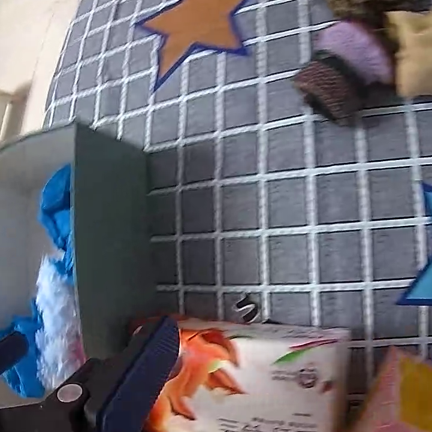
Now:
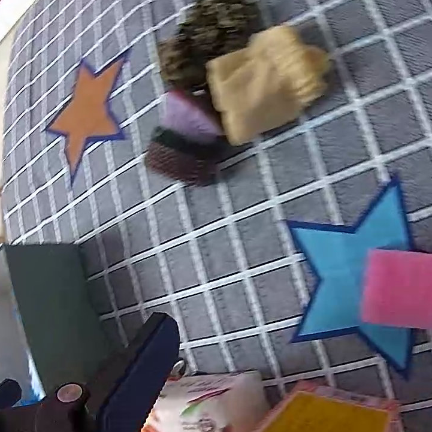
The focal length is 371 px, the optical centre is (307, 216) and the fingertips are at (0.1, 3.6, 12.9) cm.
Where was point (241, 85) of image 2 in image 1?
[428, 43]
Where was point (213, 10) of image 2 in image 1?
out of view
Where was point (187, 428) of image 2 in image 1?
[278, 377]
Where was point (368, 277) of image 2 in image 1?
out of view
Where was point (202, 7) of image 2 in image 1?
out of view
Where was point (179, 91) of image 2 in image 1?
[360, 25]
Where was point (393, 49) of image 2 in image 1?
out of view
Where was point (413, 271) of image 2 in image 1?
out of view
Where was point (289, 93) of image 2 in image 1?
out of view
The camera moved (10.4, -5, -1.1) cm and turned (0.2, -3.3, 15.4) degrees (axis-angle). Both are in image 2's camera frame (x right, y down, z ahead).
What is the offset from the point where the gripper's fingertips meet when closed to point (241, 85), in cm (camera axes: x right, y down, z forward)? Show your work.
Match in image 1: (428, 43)
Lens distortion: too large to triangulate
Depth ≈ 22.9 cm
Right of the camera ≈ -4.4 cm
Down from the camera ≈ -8.6 cm
From the fingertips = (right, down, depth) − fingertips = (-4.4, -8.6, 22.9) − (0.1, 3.6, 12.9) = (-4.5, -12.2, 10.0) cm
Between the fingers? no
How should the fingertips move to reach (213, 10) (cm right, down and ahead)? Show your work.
Match in image 1: out of view, so can't triangulate
Depth ≈ 25.0 cm
Right of the camera ≈ -7.3 cm
Down from the camera ≈ -16.0 cm
From the fingertips = (right, down, depth) − fingertips = (-7.3, -16.0, 25.0) − (0.1, 3.6, 12.9) = (-7.4, -19.6, 12.1) cm
Between the fingers? no
